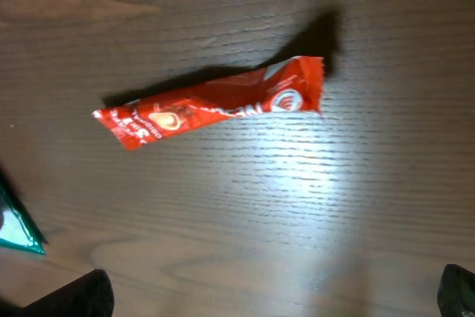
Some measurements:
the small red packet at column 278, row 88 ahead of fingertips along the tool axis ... 78 mm
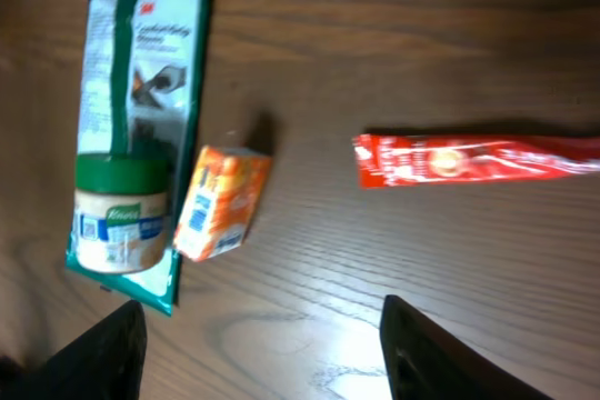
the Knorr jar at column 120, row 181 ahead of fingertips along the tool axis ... 157 mm
